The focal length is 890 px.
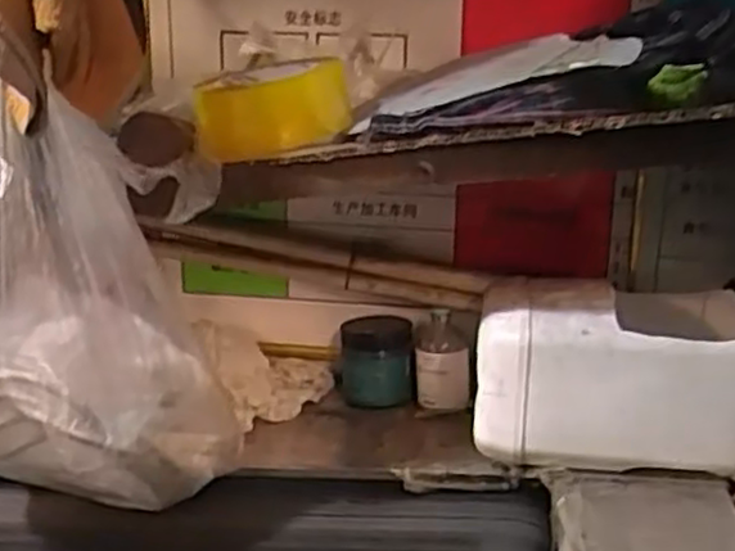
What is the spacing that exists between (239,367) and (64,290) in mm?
318

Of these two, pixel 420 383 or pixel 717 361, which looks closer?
pixel 717 361

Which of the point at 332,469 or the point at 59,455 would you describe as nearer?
the point at 59,455

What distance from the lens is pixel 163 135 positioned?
2.239 ft

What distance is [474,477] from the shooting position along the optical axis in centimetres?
72.4

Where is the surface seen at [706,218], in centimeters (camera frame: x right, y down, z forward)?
(32.4, -5.4, 84.2)

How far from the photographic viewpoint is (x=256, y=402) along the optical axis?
2.869ft

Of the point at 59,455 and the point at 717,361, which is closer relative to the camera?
the point at 59,455

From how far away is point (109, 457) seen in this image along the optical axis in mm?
585

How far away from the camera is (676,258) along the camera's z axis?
0.865 metres

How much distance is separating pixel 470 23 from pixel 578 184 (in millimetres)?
192

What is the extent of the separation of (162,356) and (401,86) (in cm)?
33.7

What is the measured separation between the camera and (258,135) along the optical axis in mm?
729

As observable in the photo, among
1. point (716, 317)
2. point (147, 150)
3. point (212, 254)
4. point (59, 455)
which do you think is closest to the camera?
point (59, 455)

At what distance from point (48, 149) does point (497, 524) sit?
0.422m

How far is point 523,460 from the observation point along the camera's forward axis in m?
0.709

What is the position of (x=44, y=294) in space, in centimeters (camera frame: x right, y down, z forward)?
(-22.1, 1.3, 61.4)

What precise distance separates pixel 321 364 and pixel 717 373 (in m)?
0.428

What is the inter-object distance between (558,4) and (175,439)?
0.543 m

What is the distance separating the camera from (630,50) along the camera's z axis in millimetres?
604

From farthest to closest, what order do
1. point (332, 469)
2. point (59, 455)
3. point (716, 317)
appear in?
point (716, 317) > point (332, 469) > point (59, 455)

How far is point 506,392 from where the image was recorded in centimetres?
69.7

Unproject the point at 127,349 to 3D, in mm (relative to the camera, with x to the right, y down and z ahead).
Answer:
(-172, 53, 640)
